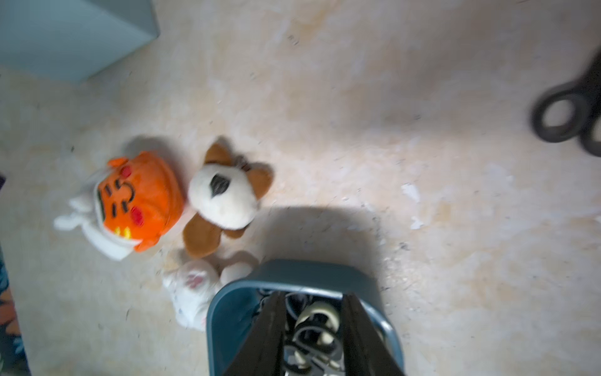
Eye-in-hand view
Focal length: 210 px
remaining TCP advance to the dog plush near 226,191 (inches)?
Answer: 4.3
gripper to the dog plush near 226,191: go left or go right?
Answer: left
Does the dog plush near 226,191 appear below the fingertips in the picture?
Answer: no
